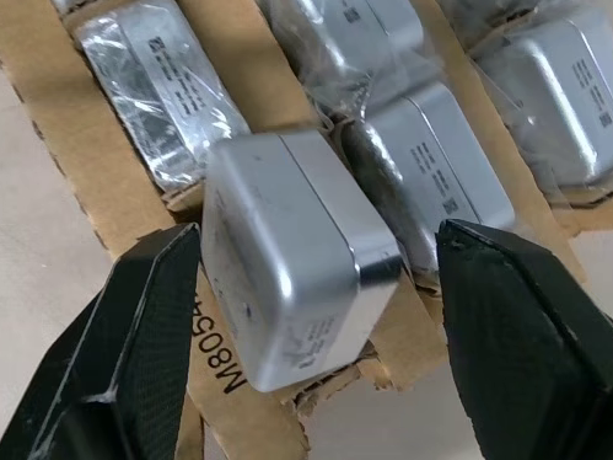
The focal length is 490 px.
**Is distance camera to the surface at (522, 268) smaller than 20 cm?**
yes

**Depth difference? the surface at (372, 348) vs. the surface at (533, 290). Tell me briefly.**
5.4 cm farther.

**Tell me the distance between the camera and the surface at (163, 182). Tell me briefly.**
Roughly 10.9 cm.

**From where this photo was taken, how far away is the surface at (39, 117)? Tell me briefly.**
11.3 cm.

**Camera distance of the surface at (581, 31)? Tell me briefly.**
Somewhere near 12.6 cm.

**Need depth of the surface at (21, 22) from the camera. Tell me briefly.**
Approximately 11.3 cm.

